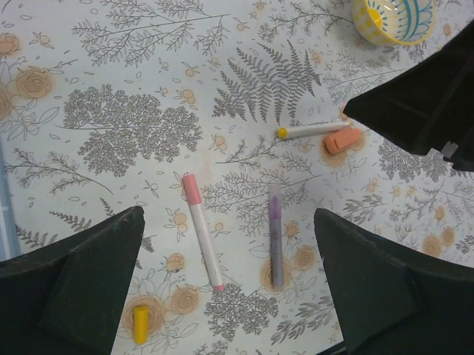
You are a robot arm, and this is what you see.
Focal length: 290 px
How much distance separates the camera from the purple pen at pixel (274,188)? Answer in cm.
Depth: 33.8 centimeters.
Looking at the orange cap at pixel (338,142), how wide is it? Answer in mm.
24 millimeters
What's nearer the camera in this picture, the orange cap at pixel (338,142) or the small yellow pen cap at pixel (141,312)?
Should be the small yellow pen cap.
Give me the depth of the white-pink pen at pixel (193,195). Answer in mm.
It's roughly 296 millimeters from the lens.
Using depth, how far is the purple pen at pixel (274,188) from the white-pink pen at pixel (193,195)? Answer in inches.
I'd say 3.9 inches.
